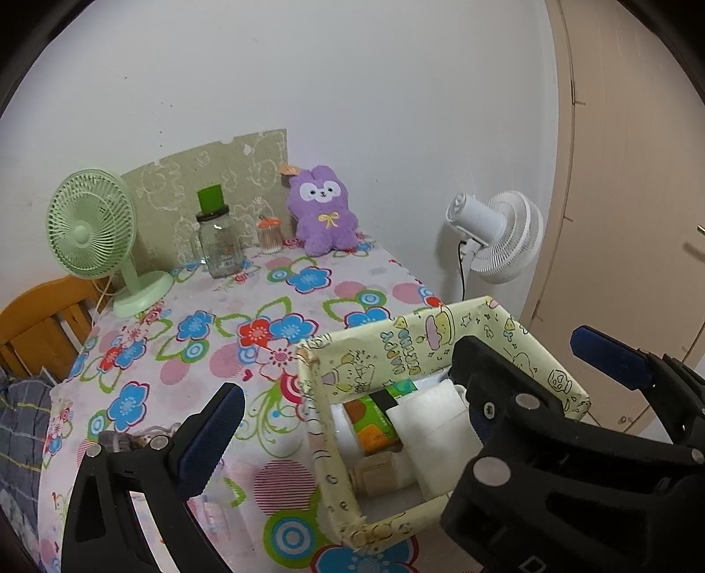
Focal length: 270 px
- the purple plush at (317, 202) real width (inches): 4.6
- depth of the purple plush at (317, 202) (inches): 21.2
